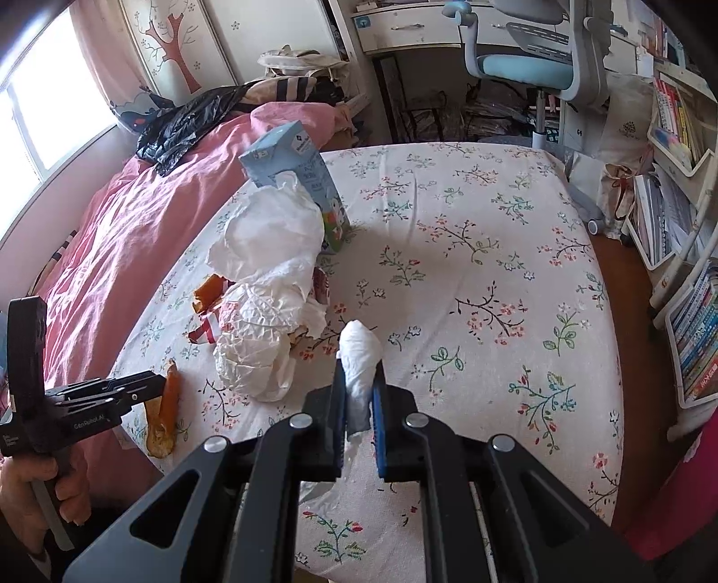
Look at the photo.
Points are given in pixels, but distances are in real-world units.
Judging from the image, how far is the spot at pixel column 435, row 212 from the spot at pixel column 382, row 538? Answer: 276mm
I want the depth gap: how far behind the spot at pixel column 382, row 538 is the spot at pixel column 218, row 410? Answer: 77mm
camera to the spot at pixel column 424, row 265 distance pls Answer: 225mm
